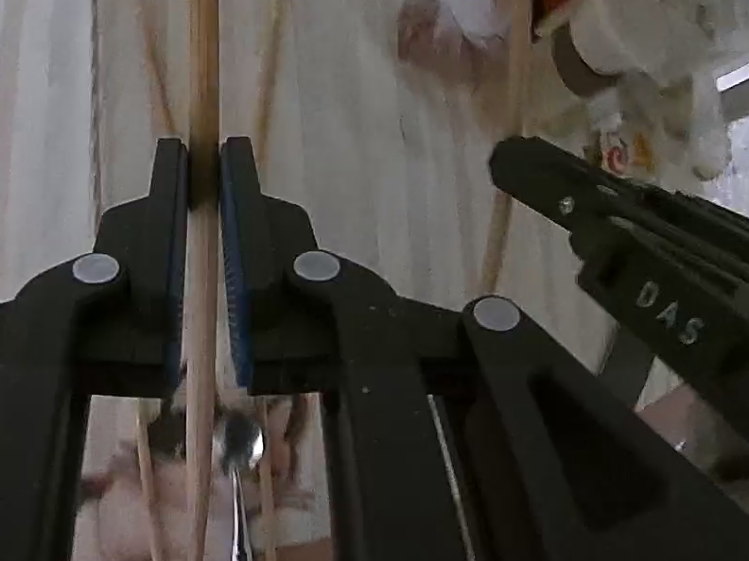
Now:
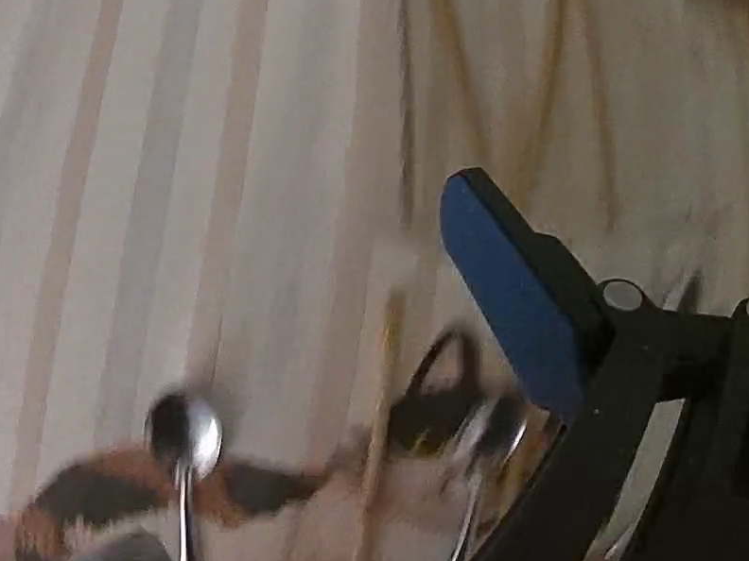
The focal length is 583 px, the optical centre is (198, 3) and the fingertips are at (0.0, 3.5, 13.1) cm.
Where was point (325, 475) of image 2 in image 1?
[109, 479]
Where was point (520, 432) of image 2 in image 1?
[258, 440]
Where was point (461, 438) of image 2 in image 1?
[211, 446]
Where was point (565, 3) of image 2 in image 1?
[275, 85]
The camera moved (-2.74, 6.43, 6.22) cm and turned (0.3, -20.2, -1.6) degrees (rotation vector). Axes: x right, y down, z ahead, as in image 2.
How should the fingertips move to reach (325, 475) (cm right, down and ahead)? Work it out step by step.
Match in image 1: (109, 479)
Lens distortion: too large to triangulate
Depth by eye ~ 20.0 cm
Right of the camera ~ 5.9 cm
Down from the camera ~ 22.1 cm
Offset = (right, down, depth) - fingertips = (5.9, 22.1, 20.0) - (0.0, 3.5, 13.1) = (5.9, 18.6, 6.9) cm
Between the fingers? no
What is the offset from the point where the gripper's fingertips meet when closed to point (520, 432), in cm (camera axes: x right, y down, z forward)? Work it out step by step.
Match in image 1: (258, 440)
Lens distortion: too large to triangulate
Depth by eye ~ 18.3 cm
Right of the camera ~ 15.0 cm
Down from the camera ~ 20.0 cm
Offset = (right, down, depth) - fingertips = (15.0, 20.0, 18.3) - (0.0, 3.5, 13.1) = (15.0, 16.5, 5.2) cm
Between the fingers? no
